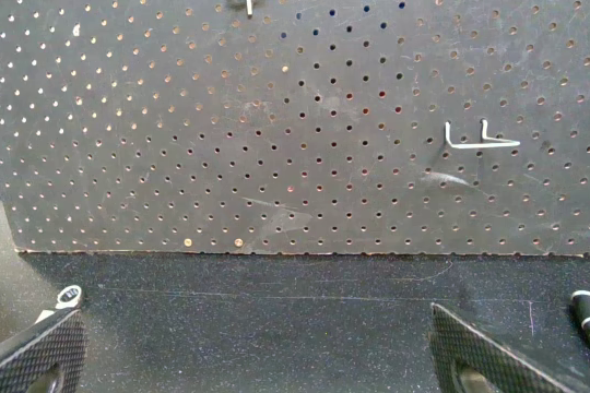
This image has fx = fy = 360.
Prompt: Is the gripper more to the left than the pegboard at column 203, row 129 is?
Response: No

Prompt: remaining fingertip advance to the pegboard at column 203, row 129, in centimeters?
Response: 23.7

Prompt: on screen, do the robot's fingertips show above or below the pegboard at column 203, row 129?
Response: Below

